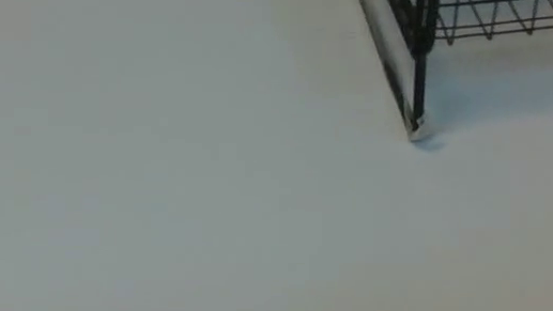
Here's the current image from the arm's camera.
[request] Compute the depth of the point at (472, 174) in camera coordinates. (Unit: cm) Tell me briefly.
[reply] Estimated at 35.5 cm.
[request] Between the point at (358, 0) and the point at (450, 124), which is nearer the lens? Tell me briefly.
[reply] Closer: the point at (450, 124)
[request] Which object lies further away from the lens, the point at (2, 24) or the point at (4, 151)? Answer in a sentence.
[reply] That would be the point at (2, 24).
[request] how far is it the point at (2, 24) to the point at (123, 253)
(Unit: cm) Tell me briefly.
[reply] Around 16.1 cm.
[request] What depth does the camera see the point at (320, 65) at in cm? Tell me briefly.
[reply] About 40.7 cm.
